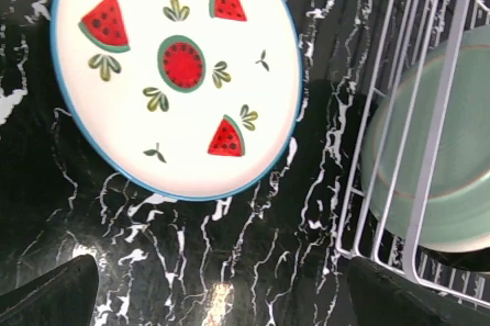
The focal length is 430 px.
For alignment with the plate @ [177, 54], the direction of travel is left.
